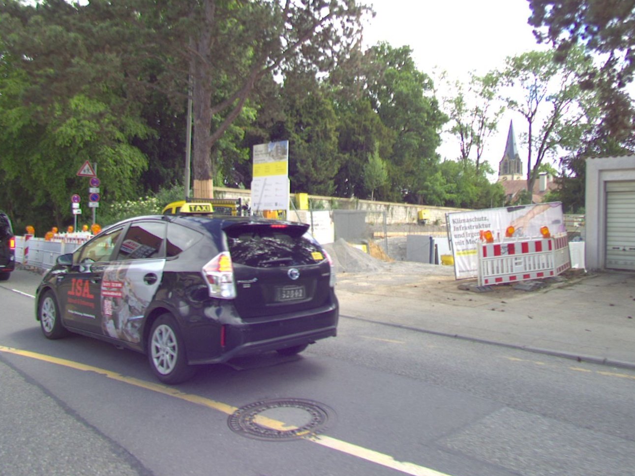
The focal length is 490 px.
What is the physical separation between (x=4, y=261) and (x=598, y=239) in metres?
15.6

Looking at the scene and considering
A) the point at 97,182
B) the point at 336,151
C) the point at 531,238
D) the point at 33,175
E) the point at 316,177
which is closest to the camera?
the point at 531,238

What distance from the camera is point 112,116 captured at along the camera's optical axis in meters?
27.2

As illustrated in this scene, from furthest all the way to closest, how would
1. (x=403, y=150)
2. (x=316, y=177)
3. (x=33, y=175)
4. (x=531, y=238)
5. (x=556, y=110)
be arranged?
(x=556, y=110)
(x=403, y=150)
(x=316, y=177)
(x=33, y=175)
(x=531, y=238)

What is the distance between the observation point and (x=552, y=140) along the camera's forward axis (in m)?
71.0

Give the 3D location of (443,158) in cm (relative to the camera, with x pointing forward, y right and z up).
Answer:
(5369, 1399, 861)

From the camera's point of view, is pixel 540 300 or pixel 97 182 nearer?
pixel 540 300

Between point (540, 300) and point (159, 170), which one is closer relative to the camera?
point (540, 300)

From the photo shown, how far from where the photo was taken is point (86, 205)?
90.9 ft

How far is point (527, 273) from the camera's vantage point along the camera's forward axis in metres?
13.8

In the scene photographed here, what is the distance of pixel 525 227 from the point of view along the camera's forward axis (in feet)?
44.1

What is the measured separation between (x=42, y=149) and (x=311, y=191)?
61.3 feet

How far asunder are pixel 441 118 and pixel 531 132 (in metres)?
21.8

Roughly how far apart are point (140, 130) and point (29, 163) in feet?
19.8

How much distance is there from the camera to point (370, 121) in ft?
158

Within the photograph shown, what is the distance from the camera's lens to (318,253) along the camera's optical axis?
5088 millimetres

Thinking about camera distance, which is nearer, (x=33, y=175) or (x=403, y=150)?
(x=33, y=175)

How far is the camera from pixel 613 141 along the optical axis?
6930 centimetres

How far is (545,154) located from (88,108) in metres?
65.3

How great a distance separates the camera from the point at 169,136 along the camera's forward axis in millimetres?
32598

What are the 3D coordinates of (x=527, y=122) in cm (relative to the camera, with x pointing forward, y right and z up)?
(7293, 3185, 1704)

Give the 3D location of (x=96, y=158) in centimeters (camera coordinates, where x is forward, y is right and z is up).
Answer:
(2678, -1197, 421)

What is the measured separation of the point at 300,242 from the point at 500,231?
26.2ft
